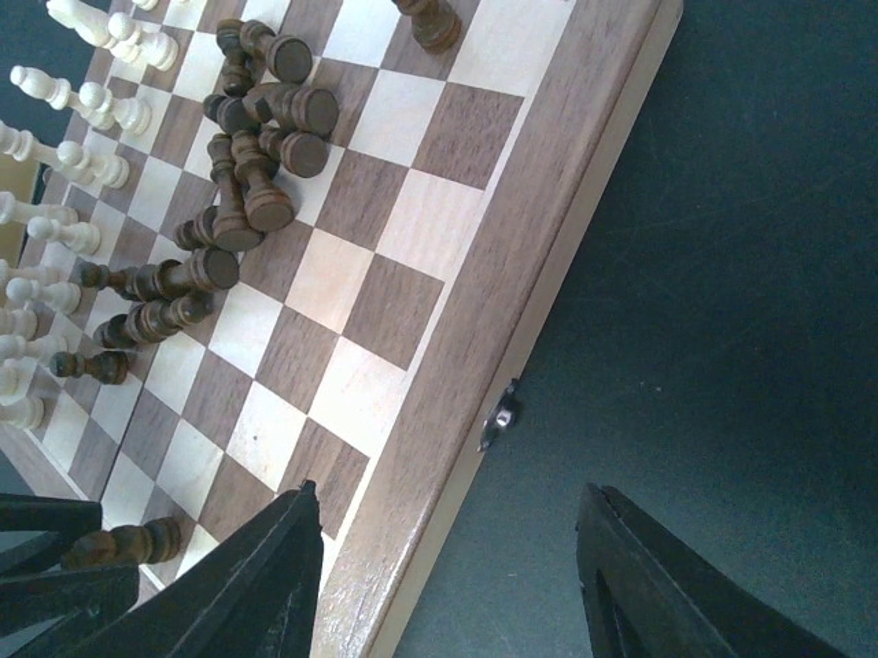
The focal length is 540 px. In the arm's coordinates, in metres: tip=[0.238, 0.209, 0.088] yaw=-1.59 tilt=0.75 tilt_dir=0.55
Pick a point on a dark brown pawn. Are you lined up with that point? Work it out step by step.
Dark brown pawn: pixel (284, 54)
Spot straight below the gripper: (567, 474)
Error right in the picture ≈ -0.086 m
Error up in the picture ≈ 0.150 m
Picture right, in the arm's axes = (cos(yaw), sin(yaw)) = (cos(-1.59), sin(-1.59)) = (-0.019, -1.000)
Picture up, in the arm's axes = (-sin(yaw), cos(yaw)) = (1.000, -0.019)
Move = error right × picture right + error up × picture up = -0.086 × (-0.019, -1.000) + 0.150 × (1.000, -0.019) = (0.152, 0.083) m
New position = tip + move = (0.238, 0.209) + (0.152, 0.083) = (0.390, 0.292) m
Length of the move = √(0.152² + 0.083²) = 0.173 m
Lined up (within 0.02 m)? 0.173 ≥ 0.02, so no
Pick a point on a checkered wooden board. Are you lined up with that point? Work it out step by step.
Checkered wooden board: pixel (281, 391)
Spot straight below the gripper: (567, 474)
Error right in the picture ≈ -0.096 m
Error up in the picture ≈ 0.028 m
Picture right, in the arm's axes = (cos(yaw), sin(yaw)) = (cos(-1.59), sin(-1.59)) = (-0.019, -1.000)
Picture up, in the arm's axes = (-sin(yaw), cos(yaw)) = (1.000, -0.019)
Move = error right × picture right + error up × picture up = -0.096 × (-0.019, -1.000) + 0.028 × (1.000, -0.019) = (0.030, 0.095) m
New position = tip + move = (0.238, 0.209) + (0.030, 0.095) = (0.268, 0.304) m
Length of the move = √(0.030² + 0.095²) = 0.100 m
Lined up (within 0.02 m)? 0.100 ≥ 0.02, so no
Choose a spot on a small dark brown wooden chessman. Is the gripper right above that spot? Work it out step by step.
Small dark brown wooden chessman: pixel (107, 366)
Spot straight below the gripper: (567, 474)
Error right in the picture ≈ -0.190 m
Error up in the picture ≈ 0.041 m
Picture right, in the arm's axes = (cos(yaw), sin(yaw)) = (cos(-1.59), sin(-1.59)) = (-0.019, -1.000)
Picture up, in the arm's axes = (-sin(yaw), cos(yaw)) = (1.000, -0.019)
Move = error right × picture right + error up × picture up = -0.190 × (-0.019, -1.000) + 0.041 × (1.000, -0.019) = (0.045, 0.189) m
New position = tip + move = (0.238, 0.209) + (0.045, 0.189) = (0.283, 0.398) m
Length of the move = √(0.045² + 0.189²) = 0.194 m
Lined up (within 0.02 m)? 0.194 ≥ 0.02, so no
